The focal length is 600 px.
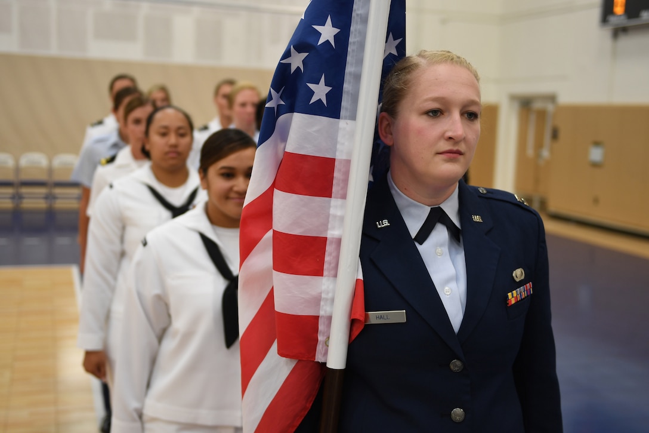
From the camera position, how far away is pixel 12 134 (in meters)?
13.2

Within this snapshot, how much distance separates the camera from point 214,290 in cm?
235

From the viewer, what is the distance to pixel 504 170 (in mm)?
16062

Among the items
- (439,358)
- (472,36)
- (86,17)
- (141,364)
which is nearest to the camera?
(439,358)

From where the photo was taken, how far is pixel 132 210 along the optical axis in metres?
3.30

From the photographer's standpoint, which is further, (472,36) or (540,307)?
(472,36)

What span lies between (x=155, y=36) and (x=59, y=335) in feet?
26.5

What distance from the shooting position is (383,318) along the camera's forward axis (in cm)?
148

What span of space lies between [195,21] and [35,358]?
8713 millimetres

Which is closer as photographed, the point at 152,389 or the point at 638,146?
the point at 152,389

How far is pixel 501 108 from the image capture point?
1605cm

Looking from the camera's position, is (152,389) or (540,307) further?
(152,389)

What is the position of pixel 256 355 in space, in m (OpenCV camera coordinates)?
(-0.19, 0.38, 1.66)

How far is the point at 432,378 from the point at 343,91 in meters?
0.76

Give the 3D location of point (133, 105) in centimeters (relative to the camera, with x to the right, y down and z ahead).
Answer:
(-145, -84, 459)

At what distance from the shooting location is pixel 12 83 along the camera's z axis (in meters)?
13.2

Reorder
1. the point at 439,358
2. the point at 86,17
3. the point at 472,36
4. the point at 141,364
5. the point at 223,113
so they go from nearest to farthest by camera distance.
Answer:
the point at 439,358 < the point at 141,364 < the point at 223,113 < the point at 86,17 < the point at 472,36

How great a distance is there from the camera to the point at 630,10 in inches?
452

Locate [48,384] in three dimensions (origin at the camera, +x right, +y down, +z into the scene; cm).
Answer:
(-209, 128, 458)

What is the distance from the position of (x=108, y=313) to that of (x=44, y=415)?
123 cm

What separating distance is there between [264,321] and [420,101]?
0.73 meters

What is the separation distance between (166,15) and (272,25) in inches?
84.1

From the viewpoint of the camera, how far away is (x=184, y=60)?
12477 millimetres
